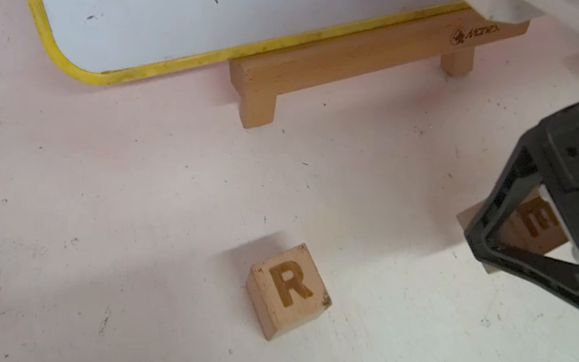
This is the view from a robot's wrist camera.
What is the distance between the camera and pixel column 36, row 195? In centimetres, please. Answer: Estimated at 22.1 centimetres.
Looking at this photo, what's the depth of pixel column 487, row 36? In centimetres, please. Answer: 26.5 centimetres, roughly.
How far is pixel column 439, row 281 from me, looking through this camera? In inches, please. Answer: Maybe 9.6 inches.
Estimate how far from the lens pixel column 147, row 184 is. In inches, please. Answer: Roughly 9.3 inches from the viewpoint.
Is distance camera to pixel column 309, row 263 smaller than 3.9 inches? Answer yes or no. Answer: no
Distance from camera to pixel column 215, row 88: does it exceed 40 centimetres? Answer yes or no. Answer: no
